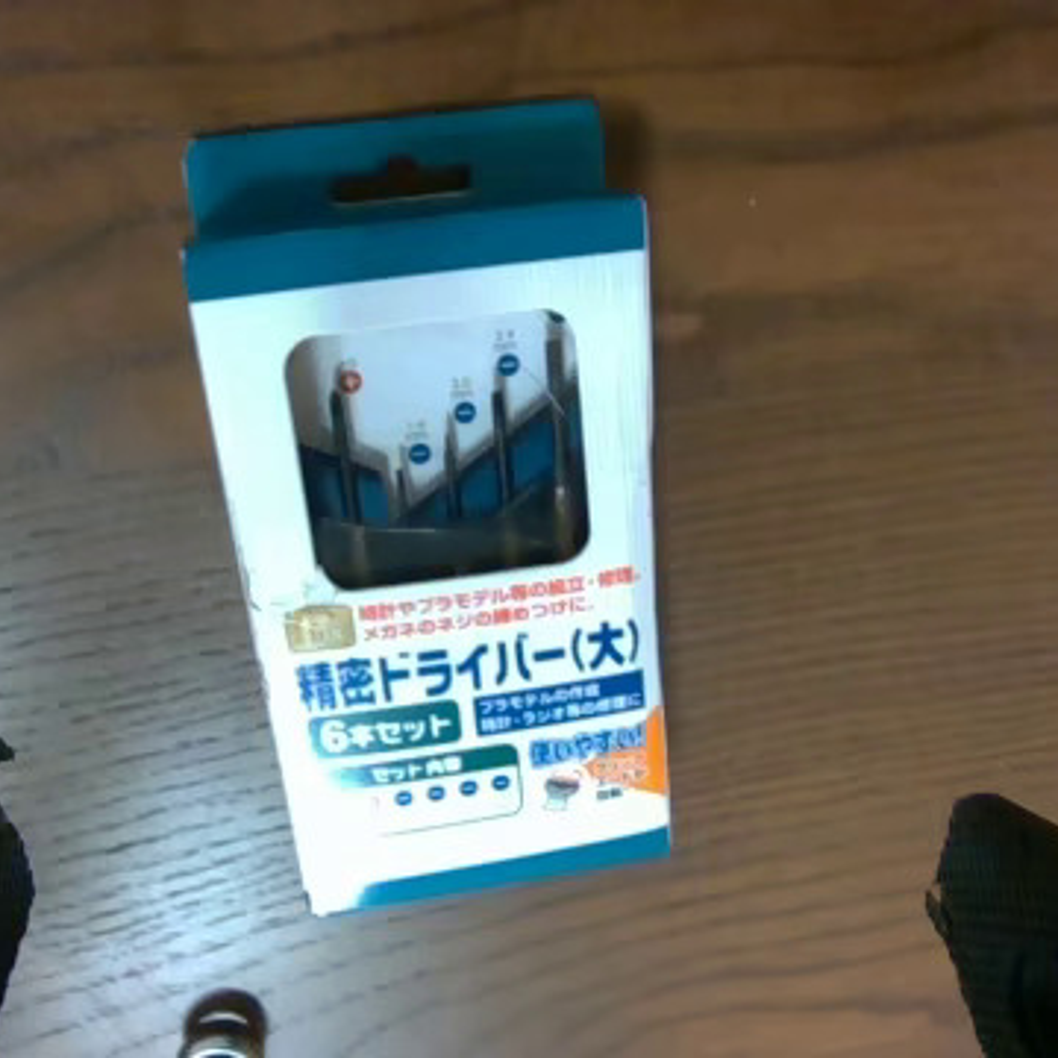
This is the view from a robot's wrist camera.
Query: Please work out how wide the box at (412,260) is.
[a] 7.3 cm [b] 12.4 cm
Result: a
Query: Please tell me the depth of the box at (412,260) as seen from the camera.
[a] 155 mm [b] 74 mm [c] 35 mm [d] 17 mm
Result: a
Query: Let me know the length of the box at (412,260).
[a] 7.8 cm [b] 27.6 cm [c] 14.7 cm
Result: c
